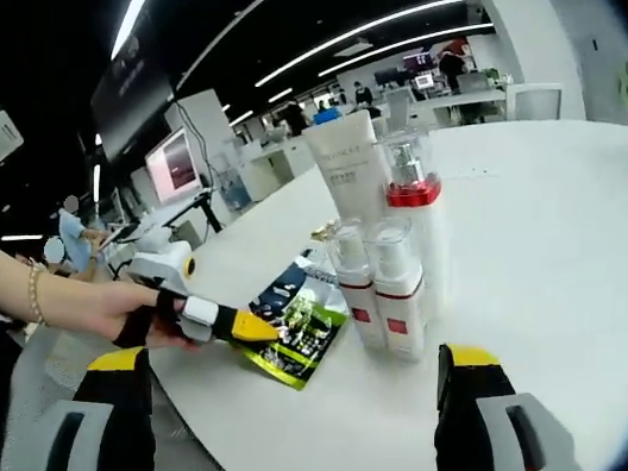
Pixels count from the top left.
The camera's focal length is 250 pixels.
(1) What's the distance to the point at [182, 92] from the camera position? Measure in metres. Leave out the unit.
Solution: 3.711
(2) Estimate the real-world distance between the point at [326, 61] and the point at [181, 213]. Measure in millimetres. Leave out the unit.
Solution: 5615
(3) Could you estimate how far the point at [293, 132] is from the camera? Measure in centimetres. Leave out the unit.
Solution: 423.9
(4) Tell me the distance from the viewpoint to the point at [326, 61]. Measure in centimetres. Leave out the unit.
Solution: 470.1
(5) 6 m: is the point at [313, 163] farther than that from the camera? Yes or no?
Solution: no
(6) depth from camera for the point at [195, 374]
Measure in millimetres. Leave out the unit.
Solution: 249
